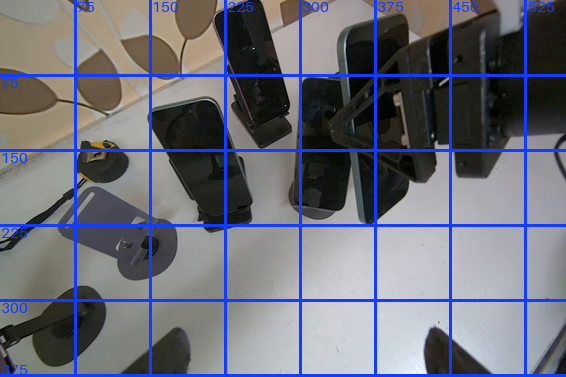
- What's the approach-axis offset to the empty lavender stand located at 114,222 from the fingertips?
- The empty lavender stand located at 114,222 is 182 mm ahead.
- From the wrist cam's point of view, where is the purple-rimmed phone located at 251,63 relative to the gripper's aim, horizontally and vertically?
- It needs 75 mm to the left and 105 mm up.
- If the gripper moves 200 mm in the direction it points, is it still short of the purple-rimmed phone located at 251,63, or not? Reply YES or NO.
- YES.
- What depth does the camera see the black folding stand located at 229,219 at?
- Roughly 352 mm from the viewpoint.
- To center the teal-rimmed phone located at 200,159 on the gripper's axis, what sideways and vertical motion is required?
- 122 mm to the left and 8 mm up to line up with the teal-rimmed phone located at 200,159.
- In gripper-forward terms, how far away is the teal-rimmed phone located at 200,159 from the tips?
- Approximately 210 mm.
